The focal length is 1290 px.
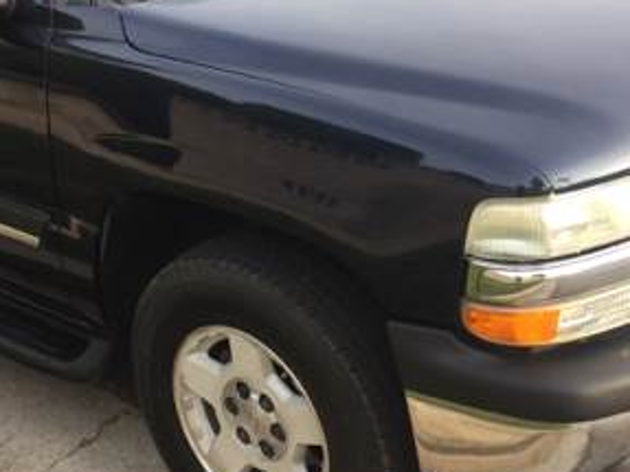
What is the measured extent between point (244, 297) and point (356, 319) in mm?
258

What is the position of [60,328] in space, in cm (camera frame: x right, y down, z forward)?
(-71, 26, 353)

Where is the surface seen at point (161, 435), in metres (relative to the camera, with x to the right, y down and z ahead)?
(-0.39, 0.50, 3.23)

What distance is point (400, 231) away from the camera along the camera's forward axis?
251 centimetres

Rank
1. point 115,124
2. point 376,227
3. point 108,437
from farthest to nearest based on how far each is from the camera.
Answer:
1. point 108,437
2. point 115,124
3. point 376,227

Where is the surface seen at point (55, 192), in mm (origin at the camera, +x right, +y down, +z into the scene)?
(-657, -111, 3224)

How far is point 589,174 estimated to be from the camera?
242cm

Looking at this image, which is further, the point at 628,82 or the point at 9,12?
the point at 9,12

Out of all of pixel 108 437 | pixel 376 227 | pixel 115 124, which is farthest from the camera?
pixel 108 437

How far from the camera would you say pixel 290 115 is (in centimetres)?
264

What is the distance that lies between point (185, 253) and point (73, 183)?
37 centimetres

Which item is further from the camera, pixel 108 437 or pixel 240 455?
pixel 108 437

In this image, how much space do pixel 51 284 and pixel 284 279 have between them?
3.13 ft

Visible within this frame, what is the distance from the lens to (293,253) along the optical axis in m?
2.81

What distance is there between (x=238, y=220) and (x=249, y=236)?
5cm

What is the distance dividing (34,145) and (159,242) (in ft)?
1.32

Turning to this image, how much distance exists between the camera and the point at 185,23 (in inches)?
116

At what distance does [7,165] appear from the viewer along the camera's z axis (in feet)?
10.9

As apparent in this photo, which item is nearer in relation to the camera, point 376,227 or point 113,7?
point 376,227

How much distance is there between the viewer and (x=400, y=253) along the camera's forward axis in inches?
99.4

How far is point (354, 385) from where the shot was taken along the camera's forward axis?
266 cm

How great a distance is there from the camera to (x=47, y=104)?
10.3ft

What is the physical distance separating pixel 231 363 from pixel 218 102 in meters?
0.61
